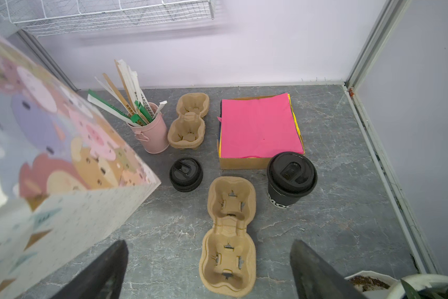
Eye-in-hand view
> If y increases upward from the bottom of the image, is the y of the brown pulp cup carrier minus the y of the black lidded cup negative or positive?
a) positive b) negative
b) negative
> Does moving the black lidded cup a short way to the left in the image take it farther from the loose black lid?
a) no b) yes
a) no
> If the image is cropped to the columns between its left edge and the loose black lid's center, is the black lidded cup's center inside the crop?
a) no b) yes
a) no
